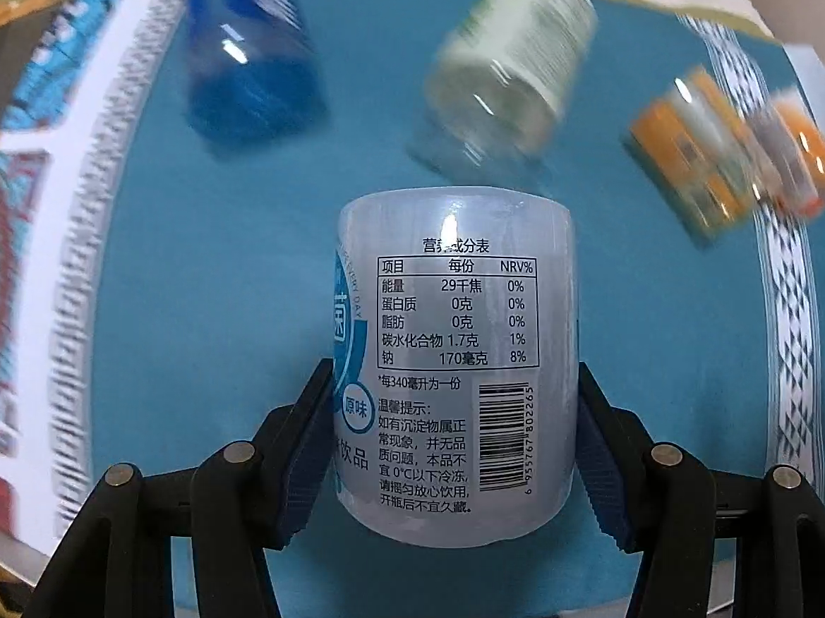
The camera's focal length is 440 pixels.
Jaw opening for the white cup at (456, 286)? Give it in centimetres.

About 5.2 cm, judging by the image.

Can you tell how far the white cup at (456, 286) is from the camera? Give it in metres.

Its depth is about 0.080 m.

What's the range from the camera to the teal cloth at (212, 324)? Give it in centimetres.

Roughly 17.4 cm.

